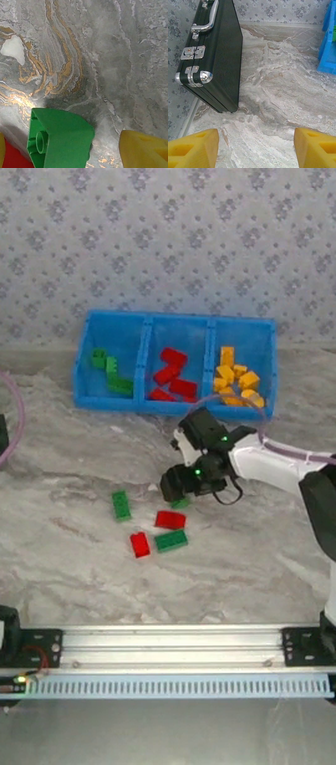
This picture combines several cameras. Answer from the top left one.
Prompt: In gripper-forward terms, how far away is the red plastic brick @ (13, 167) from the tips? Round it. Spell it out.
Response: One centimetre.

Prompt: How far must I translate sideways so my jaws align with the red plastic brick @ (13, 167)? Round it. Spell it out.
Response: Left: three centimetres.

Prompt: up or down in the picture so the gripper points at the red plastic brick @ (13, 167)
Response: Down.

